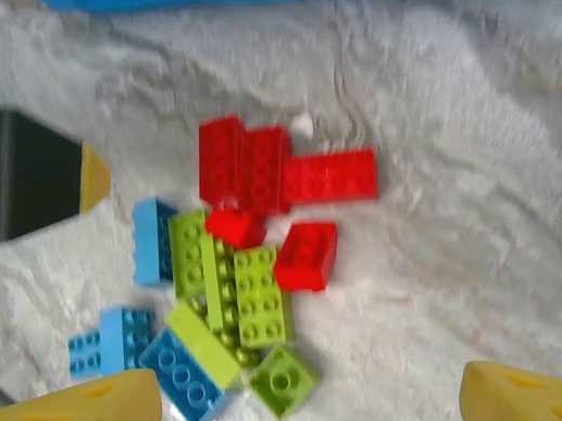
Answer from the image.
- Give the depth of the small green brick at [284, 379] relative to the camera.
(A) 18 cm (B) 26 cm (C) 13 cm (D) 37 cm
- (B) 26 cm
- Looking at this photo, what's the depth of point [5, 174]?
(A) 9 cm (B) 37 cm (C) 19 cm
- (C) 19 cm
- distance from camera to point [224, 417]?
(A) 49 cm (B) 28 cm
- (B) 28 cm
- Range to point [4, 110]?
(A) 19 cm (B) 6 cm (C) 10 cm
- (A) 19 cm
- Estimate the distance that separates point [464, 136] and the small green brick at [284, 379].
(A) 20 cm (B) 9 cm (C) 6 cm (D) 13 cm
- (A) 20 cm
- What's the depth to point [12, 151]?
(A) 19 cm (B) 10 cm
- (A) 19 cm
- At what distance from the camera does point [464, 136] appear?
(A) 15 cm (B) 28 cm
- (B) 28 cm
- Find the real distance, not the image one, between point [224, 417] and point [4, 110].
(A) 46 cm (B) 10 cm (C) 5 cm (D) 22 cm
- (D) 22 cm
